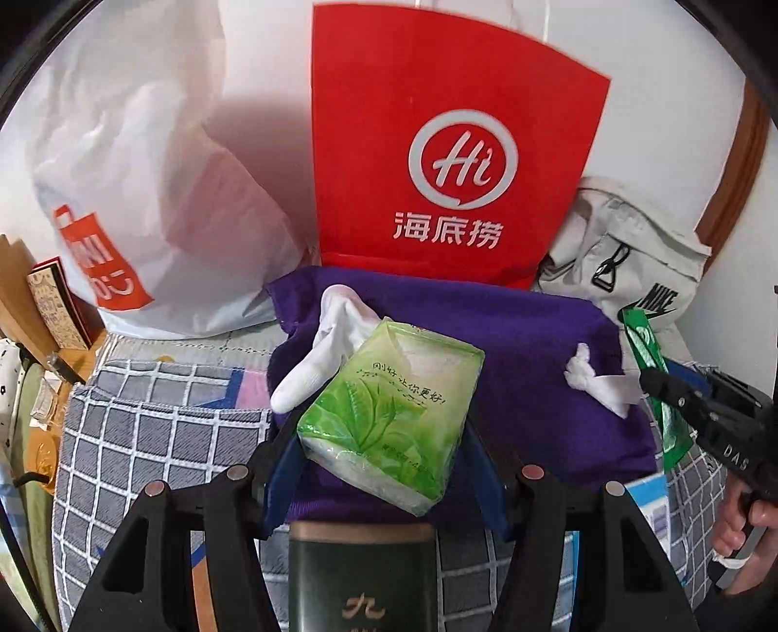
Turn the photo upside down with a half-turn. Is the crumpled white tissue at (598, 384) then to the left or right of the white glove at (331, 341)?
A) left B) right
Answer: A)
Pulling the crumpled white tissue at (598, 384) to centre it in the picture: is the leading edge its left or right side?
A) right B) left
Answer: B)
